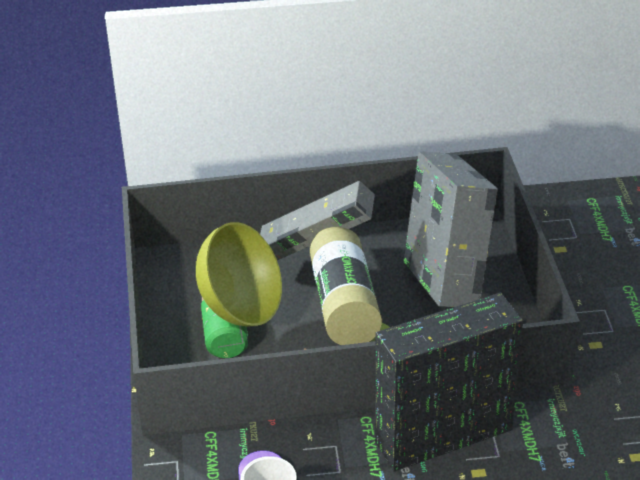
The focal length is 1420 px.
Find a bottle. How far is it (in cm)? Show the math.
Position in the image: (344, 286)
Edge pixels: (318, 291), (370, 279)
Size in the image = sqrt((370 - 318)^2 + (291 - 279)^2) = 53 px
Physical size ≈ 7.5 cm
Depth = focal length * physical size / size in the image = 1420 * 7.5 / 53 = 200.9 cm
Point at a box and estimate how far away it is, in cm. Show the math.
Position in the image: (318, 218)
Edge pixels: (269, 244), (374, 195)
Size in the image = sqrt((374 - 269)^2 + (244 - 195)^2) = 116 px
Physical size ≈ 17.7 cm
Depth = focal length * physical size / size in the image = 1420 * 17.7 / 116 = 216.7 cm
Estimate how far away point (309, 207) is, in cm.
209.7
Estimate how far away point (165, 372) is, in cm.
186.0
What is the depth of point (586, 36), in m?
2.433
